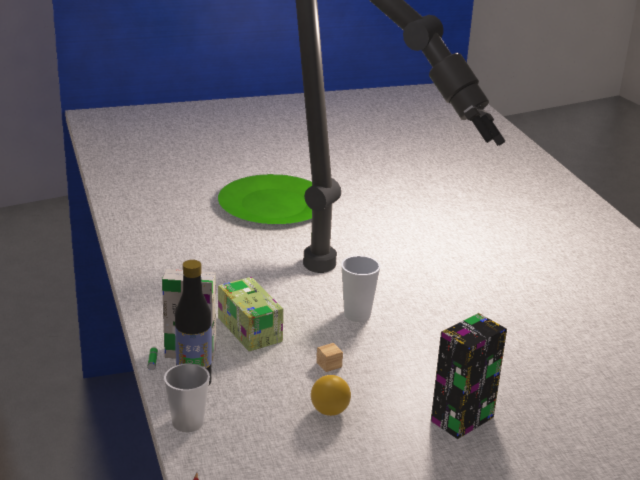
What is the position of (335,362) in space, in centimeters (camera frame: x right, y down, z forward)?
(2.7, 21.5, 183.7)

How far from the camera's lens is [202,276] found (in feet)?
5.873

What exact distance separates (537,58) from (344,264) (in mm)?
3646

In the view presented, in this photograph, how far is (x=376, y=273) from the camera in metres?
1.937

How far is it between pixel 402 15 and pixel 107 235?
813 mm

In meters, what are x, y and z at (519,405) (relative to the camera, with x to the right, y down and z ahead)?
(0.339, 0.281, 1.777)

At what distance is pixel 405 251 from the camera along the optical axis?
223.4cm

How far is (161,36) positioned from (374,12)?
614 mm

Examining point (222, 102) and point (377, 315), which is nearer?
point (377, 315)

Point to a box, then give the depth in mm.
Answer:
[468, 374], 1633 mm

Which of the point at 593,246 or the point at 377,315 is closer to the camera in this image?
the point at 377,315

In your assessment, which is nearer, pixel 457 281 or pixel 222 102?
pixel 457 281

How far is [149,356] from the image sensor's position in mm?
1837

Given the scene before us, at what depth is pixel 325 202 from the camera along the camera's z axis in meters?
2.055

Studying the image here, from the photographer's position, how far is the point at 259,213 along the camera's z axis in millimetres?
2352

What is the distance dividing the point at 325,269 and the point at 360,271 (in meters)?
0.153

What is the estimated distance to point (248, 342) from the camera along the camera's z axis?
187.3cm

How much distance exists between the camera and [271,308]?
1.878 metres

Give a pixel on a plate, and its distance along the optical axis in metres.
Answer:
(267,199), 2.415 metres
